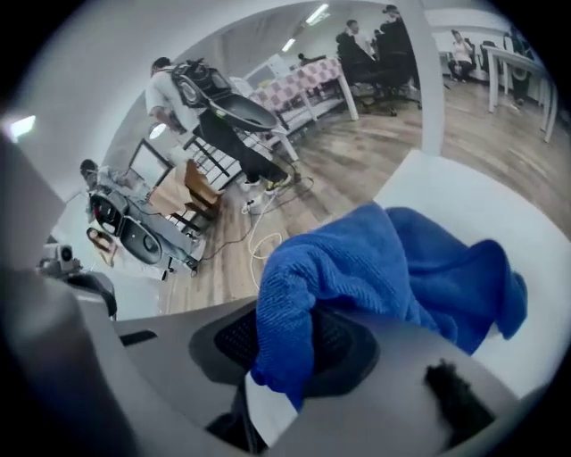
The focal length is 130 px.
camera range to the surface at [231, 255]	39.2 inches.
farther target (the surface at [328, 145], the surface at [258, 233])	The surface at [328, 145].
range to the surface at [243, 228]	43.9 inches.
the surface at [240, 260] camera depth	35.9 inches.
the surface at [235, 216] depth from viewpoint	51.9 inches.
depth at the surface at [181, 305]	41.0 inches.
